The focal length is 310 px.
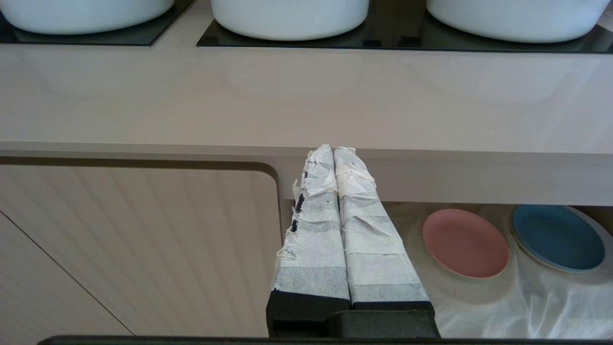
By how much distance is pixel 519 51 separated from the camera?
54.6 centimetres

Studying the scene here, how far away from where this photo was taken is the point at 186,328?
2.449 feet

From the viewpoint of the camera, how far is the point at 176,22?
2.064 ft

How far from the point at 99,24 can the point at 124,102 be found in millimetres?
262

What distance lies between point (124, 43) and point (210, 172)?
0.36 metres

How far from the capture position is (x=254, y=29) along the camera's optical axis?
549 mm

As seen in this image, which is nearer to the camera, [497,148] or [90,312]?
[497,148]

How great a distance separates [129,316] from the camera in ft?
2.32

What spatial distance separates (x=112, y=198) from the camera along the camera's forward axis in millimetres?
421

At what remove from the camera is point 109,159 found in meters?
0.39

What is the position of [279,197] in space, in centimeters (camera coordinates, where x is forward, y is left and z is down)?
(42.0, 3.8, 2.6)

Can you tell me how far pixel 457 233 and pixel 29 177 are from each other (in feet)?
2.70

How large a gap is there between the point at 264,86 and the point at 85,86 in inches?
10.35

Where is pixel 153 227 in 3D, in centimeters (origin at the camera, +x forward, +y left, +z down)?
(46.3, 23.1, 7.4)

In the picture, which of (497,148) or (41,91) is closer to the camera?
(497,148)

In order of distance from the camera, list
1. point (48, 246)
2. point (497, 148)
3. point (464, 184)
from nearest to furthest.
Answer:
point (497, 148) < point (464, 184) < point (48, 246)

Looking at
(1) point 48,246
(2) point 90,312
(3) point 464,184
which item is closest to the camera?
(3) point 464,184

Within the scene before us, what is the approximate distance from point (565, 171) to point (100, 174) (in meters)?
0.58

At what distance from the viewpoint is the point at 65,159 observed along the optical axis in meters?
0.39

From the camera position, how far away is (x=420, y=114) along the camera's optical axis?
40.9cm

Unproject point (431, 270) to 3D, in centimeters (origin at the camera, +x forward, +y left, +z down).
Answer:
(70.6, -28.1, 20.9)

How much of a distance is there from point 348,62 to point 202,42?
0.27 m

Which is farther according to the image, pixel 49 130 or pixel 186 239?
pixel 186 239
